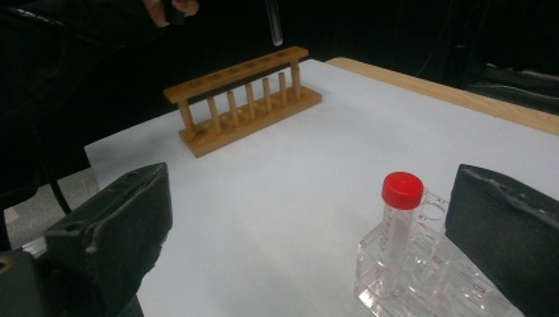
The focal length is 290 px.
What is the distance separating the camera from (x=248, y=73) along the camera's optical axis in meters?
0.429

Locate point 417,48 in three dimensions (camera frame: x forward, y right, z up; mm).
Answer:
(1499, 728, 577)

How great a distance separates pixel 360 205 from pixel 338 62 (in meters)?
0.490

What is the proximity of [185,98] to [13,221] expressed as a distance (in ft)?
4.595

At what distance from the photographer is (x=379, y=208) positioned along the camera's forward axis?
1.002 ft

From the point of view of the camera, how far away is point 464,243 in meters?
0.081

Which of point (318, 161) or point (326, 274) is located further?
point (318, 161)

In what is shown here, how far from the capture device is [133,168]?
40.7 cm

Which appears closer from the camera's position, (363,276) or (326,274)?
(363,276)

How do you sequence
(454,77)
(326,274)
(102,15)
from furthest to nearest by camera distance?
1. (454,77)
2. (102,15)
3. (326,274)

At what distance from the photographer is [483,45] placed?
1.480 m

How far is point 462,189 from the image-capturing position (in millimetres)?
80

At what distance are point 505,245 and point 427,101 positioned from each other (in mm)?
463

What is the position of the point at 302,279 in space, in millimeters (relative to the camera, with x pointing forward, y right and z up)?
(251, 21, -106)

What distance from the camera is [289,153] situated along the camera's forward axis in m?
0.397

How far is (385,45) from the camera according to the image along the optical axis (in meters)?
1.567

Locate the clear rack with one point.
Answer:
[422, 278]

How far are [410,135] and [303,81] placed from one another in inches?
10.26
